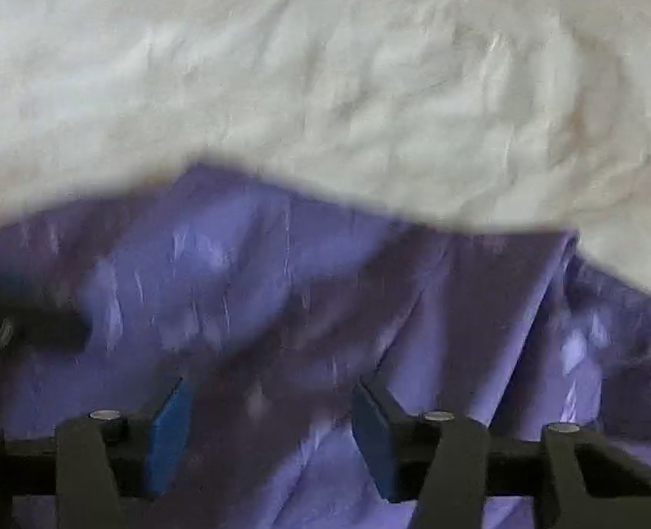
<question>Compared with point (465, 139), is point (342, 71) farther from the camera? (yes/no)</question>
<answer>yes</answer>
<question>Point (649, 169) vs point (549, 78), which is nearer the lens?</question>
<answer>point (649, 169)</answer>
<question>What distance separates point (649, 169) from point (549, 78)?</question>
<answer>approx. 13.8cm</answer>
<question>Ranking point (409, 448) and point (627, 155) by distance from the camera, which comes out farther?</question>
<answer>point (627, 155)</answer>
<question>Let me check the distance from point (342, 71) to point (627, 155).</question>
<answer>approx. 24.6cm</answer>
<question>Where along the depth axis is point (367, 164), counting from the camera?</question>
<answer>approx. 37.8cm</answer>
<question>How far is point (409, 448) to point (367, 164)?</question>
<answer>approx. 29.6cm</answer>
